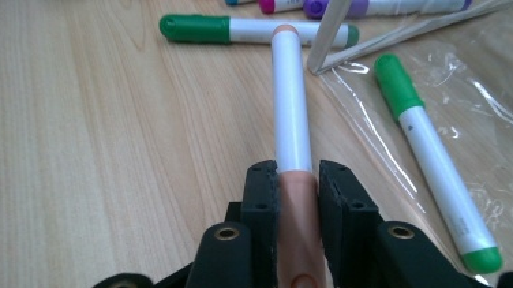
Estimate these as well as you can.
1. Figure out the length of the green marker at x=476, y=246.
That's around 13.4cm.
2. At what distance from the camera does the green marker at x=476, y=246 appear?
Its depth is about 13.4cm.
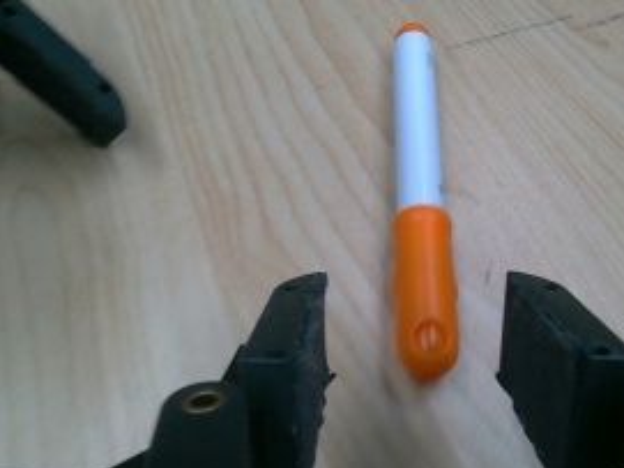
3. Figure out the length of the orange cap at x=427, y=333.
That's around 4.9cm.
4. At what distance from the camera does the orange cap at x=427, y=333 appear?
Its depth is about 12.9cm.
